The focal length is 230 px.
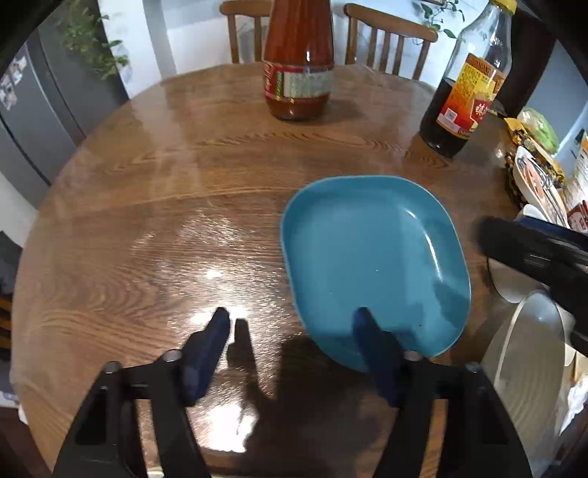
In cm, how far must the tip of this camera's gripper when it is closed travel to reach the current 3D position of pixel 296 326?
1.3

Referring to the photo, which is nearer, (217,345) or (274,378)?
(217,345)

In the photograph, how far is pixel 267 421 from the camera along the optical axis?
11.0cm

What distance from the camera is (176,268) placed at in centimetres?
14.7

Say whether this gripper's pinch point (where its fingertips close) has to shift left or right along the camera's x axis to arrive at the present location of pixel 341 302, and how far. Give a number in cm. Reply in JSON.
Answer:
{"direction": "right", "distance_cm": 3.2}

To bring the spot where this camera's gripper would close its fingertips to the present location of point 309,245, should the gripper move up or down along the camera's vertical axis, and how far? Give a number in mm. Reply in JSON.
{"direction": "up", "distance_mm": 39}

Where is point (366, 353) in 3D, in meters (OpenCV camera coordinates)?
(0.032, 0.044, 0.087)

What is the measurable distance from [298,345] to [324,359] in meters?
0.019

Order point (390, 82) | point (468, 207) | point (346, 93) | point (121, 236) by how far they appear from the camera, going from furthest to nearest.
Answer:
point (390, 82), point (346, 93), point (468, 207), point (121, 236)

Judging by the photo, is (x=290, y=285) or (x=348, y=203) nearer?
(x=290, y=285)

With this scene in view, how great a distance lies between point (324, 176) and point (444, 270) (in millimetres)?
123

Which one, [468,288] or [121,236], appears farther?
[121,236]

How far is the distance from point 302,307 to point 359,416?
0.273 feet

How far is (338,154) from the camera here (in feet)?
0.645

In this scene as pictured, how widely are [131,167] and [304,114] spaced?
0.195 m

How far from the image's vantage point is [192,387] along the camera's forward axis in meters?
0.063

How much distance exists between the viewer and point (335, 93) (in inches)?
9.85

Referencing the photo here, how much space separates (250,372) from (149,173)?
200mm

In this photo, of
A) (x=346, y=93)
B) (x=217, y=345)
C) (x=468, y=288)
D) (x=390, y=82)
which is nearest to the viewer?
(x=217, y=345)

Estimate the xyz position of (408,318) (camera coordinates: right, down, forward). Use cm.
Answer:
(7.9, 4.5, 13.3)

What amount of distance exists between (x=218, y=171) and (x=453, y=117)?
0.809ft

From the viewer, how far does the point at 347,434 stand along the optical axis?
0.106 metres

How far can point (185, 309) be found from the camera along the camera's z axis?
0.135 metres

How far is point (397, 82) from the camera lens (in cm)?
29.5

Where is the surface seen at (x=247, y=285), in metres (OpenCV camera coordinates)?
(-0.029, 0.022, 0.145)

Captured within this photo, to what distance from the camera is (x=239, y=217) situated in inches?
6.50

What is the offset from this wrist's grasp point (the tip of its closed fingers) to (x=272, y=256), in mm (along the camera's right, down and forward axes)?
(-13, -31, 23)
